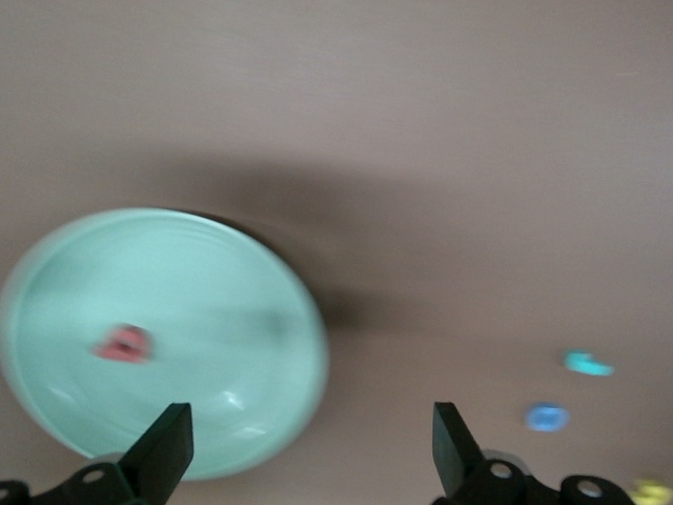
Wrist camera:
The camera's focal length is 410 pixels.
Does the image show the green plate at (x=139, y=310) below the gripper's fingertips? no
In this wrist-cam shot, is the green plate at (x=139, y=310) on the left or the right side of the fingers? left
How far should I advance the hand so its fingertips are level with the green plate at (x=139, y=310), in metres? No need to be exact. 0.12
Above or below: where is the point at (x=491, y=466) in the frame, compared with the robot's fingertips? below
